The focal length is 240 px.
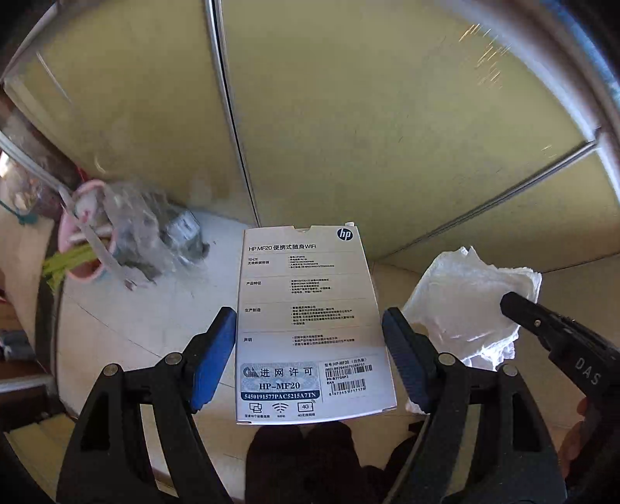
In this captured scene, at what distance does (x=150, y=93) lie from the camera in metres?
0.192

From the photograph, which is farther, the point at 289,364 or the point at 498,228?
the point at 498,228

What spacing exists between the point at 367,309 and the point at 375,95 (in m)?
0.171

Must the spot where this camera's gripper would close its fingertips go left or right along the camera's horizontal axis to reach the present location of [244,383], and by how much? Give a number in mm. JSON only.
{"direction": "left", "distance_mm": 29}

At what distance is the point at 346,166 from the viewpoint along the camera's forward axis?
28.5 cm

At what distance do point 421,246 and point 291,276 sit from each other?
441mm

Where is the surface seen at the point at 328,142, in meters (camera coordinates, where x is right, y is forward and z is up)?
(0.020, 0.248, 0.122)

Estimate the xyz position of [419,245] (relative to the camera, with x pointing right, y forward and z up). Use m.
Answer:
(0.235, 0.481, 0.013)

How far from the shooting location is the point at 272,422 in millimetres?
83

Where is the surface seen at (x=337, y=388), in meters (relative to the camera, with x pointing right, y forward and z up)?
(0.012, 0.093, -0.061)

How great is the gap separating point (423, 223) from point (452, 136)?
21.5cm

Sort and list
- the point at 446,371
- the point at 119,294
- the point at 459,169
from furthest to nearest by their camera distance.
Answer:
the point at 119,294 > the point at 459,169 > the point at 446,371

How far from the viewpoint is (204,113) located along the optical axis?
230 mm

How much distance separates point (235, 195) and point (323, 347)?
0.442 m

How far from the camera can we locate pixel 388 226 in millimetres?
434

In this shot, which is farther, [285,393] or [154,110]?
[154,110]

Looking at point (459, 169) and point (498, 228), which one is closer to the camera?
point (459, 169)

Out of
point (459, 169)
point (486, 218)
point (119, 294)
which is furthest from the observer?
point (119, 294)

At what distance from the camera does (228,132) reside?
0.868 feet

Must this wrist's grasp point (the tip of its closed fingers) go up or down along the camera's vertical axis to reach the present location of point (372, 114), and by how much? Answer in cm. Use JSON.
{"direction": "up", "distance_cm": 16.0}

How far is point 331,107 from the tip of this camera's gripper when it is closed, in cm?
18.1

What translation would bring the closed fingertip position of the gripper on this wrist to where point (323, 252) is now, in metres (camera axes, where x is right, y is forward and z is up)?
(0.008, 0.009, 0.034)

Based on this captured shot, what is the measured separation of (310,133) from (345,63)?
0.344 feet

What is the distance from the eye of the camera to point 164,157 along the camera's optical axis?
0.363m

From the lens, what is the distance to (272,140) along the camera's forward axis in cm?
26.7

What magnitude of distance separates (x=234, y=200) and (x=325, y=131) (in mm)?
339

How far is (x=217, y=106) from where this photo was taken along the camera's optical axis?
21.7cm
